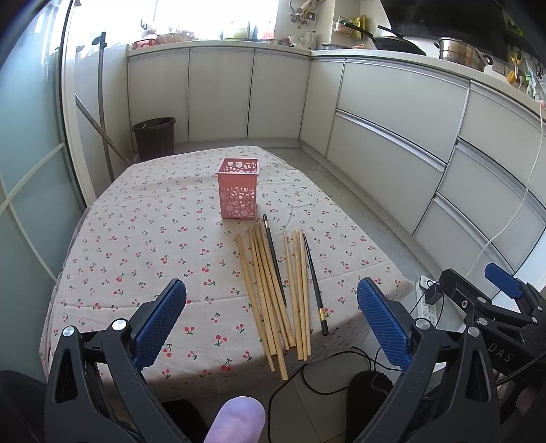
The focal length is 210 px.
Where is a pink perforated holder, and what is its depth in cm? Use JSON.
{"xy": [238, 192], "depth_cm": 37.7}
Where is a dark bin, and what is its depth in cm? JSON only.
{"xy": [154, 138], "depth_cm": 91.7}
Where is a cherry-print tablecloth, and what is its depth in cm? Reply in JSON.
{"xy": [137, 245], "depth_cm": 32.7}
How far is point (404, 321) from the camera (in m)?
0.068
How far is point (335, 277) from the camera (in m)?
0.325
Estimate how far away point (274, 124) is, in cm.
139.2
